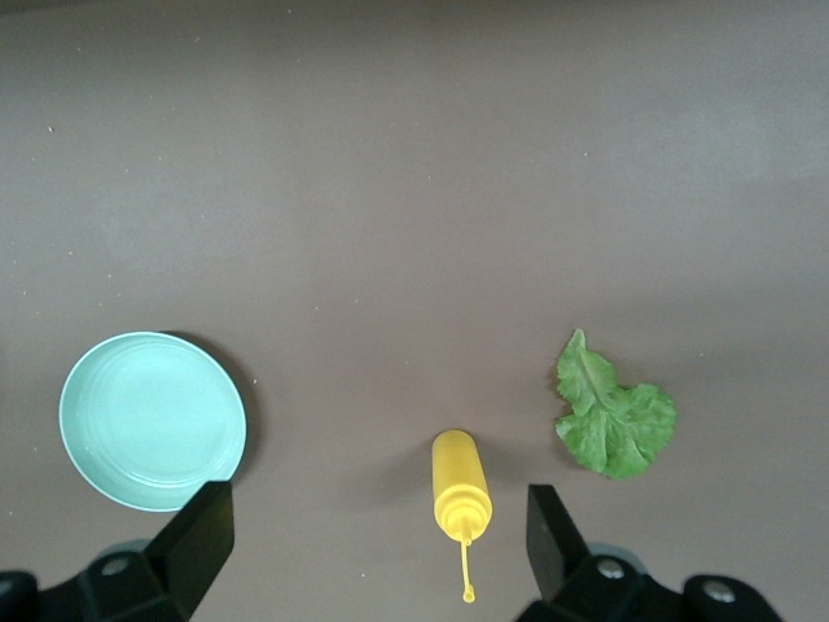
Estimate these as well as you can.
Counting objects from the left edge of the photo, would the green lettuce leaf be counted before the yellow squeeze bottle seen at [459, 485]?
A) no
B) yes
A
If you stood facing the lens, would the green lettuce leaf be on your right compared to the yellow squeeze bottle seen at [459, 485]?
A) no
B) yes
A
